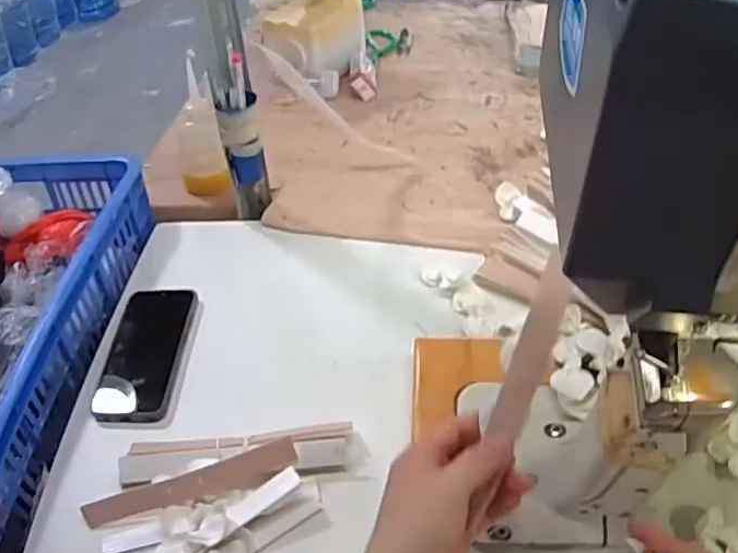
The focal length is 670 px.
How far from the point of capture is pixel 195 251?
0.72m

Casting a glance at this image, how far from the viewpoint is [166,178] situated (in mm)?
851

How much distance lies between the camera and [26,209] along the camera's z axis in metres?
0.77

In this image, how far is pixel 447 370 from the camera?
1.789 ft

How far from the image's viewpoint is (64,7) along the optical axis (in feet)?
10.50

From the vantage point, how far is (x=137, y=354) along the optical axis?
0.61 m

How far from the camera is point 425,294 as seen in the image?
2.118 feet

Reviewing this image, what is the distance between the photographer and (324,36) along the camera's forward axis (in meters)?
0.94
